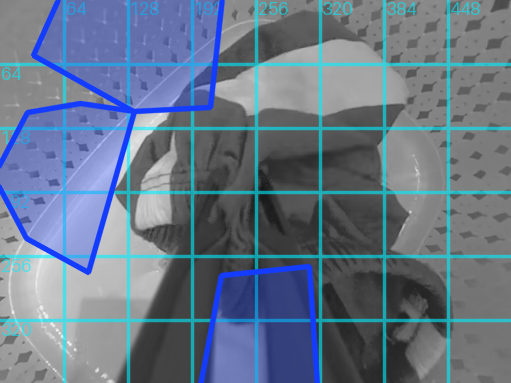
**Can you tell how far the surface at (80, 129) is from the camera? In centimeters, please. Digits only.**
16.5

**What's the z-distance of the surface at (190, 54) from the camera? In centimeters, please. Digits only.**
19.4

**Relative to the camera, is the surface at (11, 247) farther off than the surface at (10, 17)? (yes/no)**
Yes.

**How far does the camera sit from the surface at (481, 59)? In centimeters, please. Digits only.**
17.5

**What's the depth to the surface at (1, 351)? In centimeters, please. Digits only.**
16.4

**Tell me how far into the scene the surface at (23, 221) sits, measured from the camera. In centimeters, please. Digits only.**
17.0

